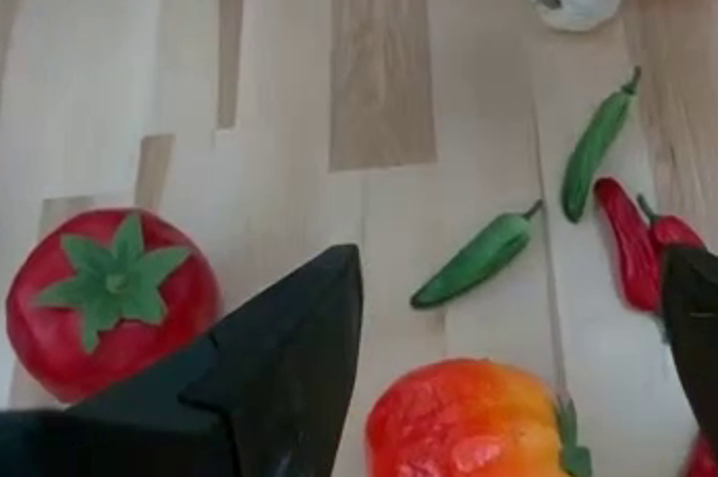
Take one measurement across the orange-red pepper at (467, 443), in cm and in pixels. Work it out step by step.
Physical size ≈ 5.6 cm
Edge pixels: (366, 443), (563, 443)
Size in the image = 563 - 366 = 197 px
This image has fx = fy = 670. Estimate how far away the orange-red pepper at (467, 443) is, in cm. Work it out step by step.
Depth = focal length · physical size / size in the image = 670 · 5.6 / 197 = 19.0 cm
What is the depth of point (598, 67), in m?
0.295
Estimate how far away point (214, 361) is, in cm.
6.7
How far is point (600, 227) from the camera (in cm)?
26.8
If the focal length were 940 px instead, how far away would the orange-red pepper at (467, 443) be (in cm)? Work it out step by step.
Depth = focal length · physical size / size in the image = 940 · 5.6 / 197 = 26.7 cm
